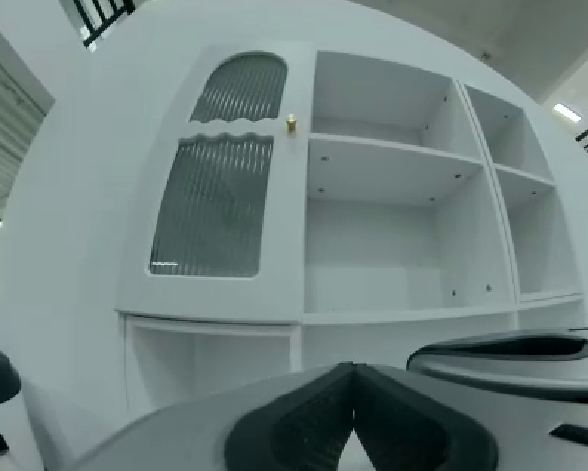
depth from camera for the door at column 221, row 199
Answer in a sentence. The door at column 221, row 199 is at a depth of 36.7 centimetres.
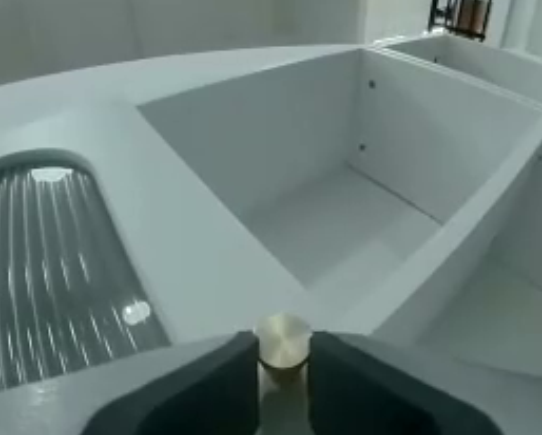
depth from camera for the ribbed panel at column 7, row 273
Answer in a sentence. The ribbed panel at column 7, row 273 is at a depth of 15.4 centimetres.
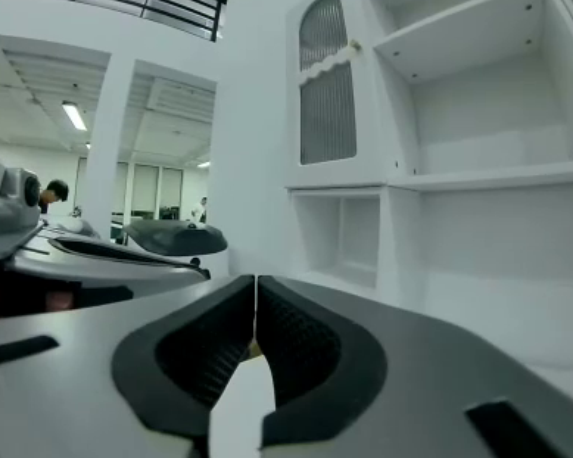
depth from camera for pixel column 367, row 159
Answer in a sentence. Pixel column 367, row 159 is at a depth of 44.0 centimetres.
